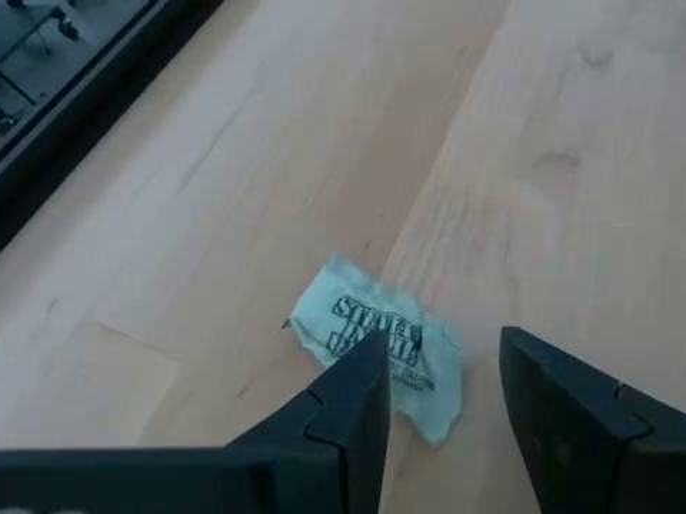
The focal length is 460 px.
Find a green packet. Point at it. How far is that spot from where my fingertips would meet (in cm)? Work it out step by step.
Where the fingertips would meet: at (441, 342), depth ≈ 11.0 cm
Green packet: at (348, 306), depth ≈ 12.6 cm
Ahead = object depth - fingertip depth = 12.6 - 11.0 = 1.6 cm
Right of the fingertips ≈ -2.4 cm
Down from the fingertips ≈ -0.7 cm
Straight-line distance = √(ahead² + right² + down²) = √(1.6² + (-2.4)² + (-0.7)²) = 3.0 cm
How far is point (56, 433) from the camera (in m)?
0.134
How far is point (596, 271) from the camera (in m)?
0.123
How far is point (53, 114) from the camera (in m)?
0.198
